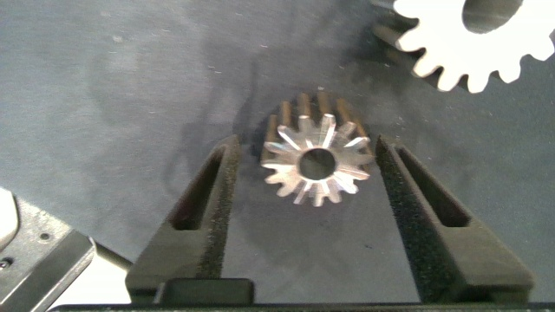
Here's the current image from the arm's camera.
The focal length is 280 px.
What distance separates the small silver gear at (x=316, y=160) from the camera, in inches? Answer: The depth is 4 in.
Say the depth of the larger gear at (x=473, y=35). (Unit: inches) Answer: The camera is 3 in from the larger gear at (x=473, y=35).
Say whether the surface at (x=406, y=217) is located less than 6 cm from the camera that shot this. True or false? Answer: false
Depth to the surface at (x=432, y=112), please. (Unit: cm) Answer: Maybe 12 cm.
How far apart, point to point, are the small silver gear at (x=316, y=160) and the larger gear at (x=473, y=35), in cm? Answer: Approximately 6 cm.
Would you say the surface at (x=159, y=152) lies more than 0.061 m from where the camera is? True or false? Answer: true
